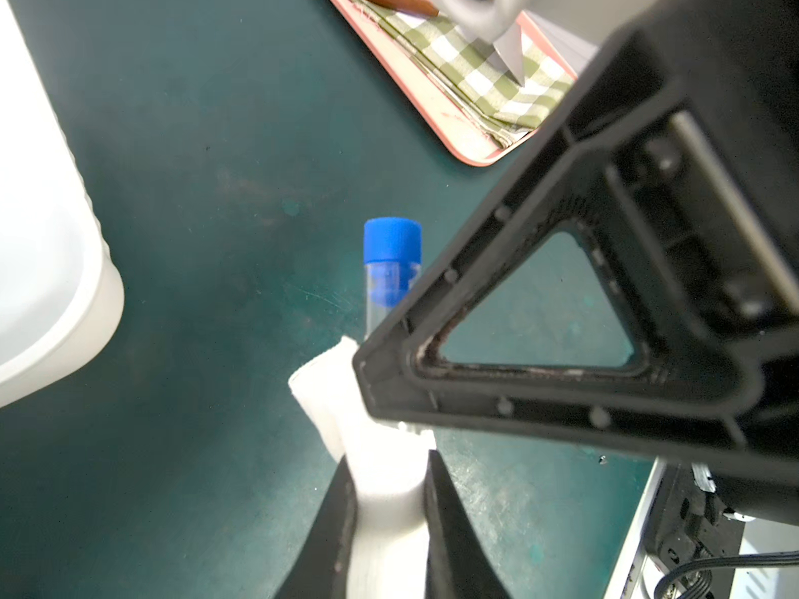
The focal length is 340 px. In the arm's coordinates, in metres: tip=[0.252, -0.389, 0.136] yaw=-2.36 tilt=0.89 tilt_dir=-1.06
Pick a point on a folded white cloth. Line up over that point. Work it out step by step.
Folded white cloth: at (380, 481)
Where the gripper would land: (387, 477)
Error right in the image ≈ -0.006 m
Error up in the image ≈ 0.001 m
Image right, in the arm's axes = (cos(yaw), sin(yaw)) = (cos(-2.36), sin(-2.36)) = (-0.710, -0.704)
Image up, in the arm's axes = (-sin(yaw), cos(yaw)) = (0.704, -0.710)
Move = error right × image right + error up × image up = -0.006 × (-0.710, -0.704) + 0.001 × (0.704, -0.710) = (0.005, 0.004) m
Target = tip + move = (0.252, -0.389) + (0.005, 0.004) = (0.257, -0.385) m
Distance to move = √(0.005² + 0.004²) = 0.006 m
Lined up to begin with (within 0.02 m)? 0.006 < 0.02, so yes
